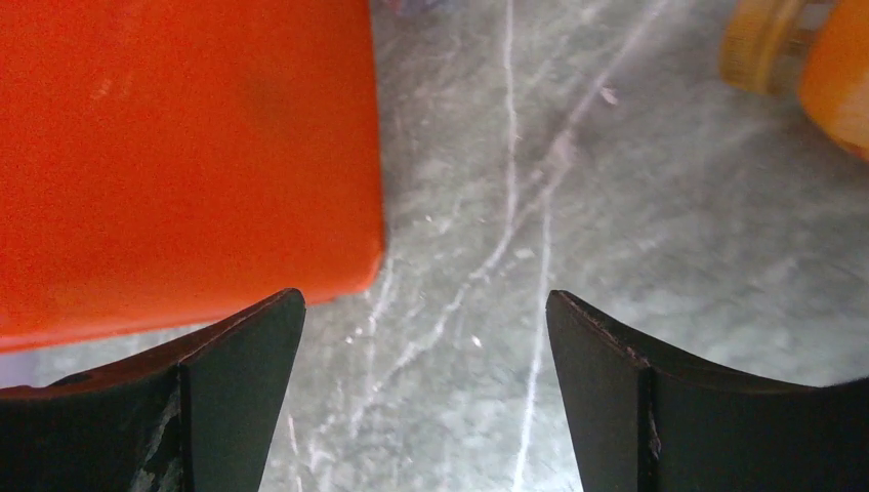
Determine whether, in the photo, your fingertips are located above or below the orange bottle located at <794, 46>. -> The fingertips appear below the orange bottle located at <794, 46> in the photo.
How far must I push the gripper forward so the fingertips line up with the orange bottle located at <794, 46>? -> Roughly 5.9 cm ahead of the tips.
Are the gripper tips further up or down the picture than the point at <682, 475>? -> The gripper tips are further up in the picture.
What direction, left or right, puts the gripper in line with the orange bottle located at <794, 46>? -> Easy: right.
